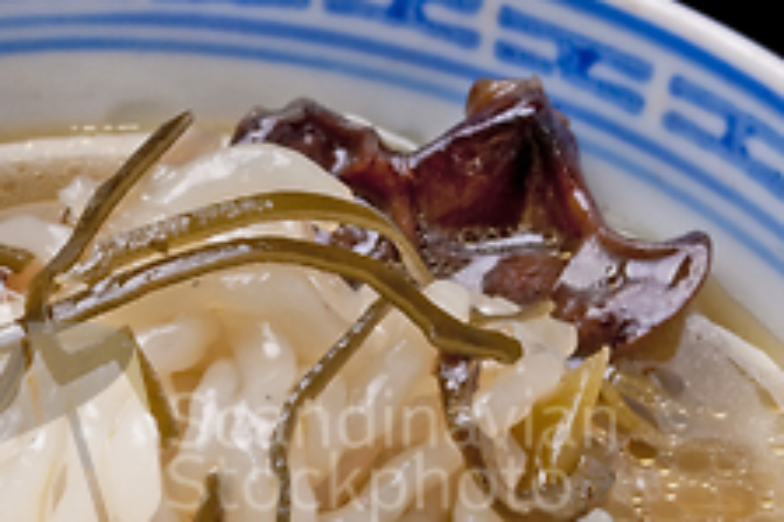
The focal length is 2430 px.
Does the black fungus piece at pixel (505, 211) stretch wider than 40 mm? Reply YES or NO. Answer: NO
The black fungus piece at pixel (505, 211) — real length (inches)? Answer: roughly 1.7 in
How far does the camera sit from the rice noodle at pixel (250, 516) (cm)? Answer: roughly 17.8 cm
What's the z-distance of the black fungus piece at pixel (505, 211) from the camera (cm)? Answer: roughly 22.5 cm
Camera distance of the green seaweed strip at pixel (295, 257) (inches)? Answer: roughly 7.0 in
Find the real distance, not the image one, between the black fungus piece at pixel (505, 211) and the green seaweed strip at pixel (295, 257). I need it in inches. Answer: roughly 2.0 in
